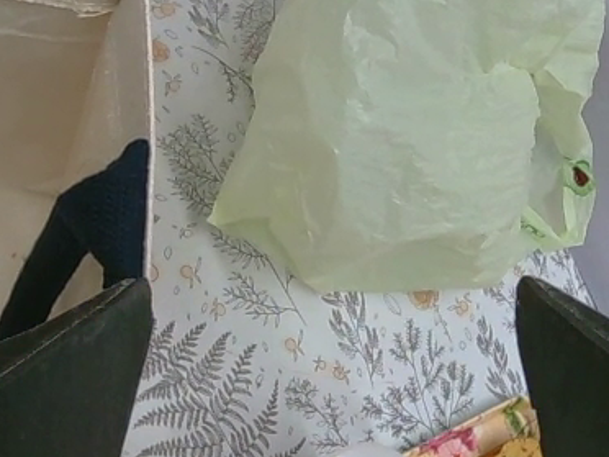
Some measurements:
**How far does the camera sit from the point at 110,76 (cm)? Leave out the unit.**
20.1

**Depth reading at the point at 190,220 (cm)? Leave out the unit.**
44.9

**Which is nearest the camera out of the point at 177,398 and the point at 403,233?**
point at 403,233

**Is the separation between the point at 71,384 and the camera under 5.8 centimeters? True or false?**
False

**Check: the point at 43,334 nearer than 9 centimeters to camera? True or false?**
False

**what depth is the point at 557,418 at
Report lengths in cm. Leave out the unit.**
11.9

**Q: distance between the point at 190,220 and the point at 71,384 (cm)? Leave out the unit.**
34.5

